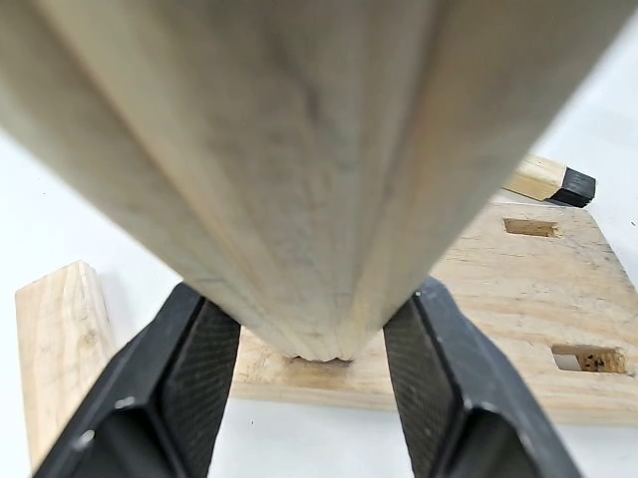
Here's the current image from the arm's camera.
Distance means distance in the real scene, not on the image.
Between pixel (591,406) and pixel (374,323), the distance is 96 millimetres.
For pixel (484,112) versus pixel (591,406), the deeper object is pixel (591,406).
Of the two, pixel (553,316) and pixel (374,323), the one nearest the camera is pixel (374,323).
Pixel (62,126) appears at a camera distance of 33 millimetres.
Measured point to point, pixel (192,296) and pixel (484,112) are 61 millimetres apart.
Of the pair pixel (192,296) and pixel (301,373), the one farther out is pixel (301,373).
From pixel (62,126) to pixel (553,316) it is 156 millimetres.
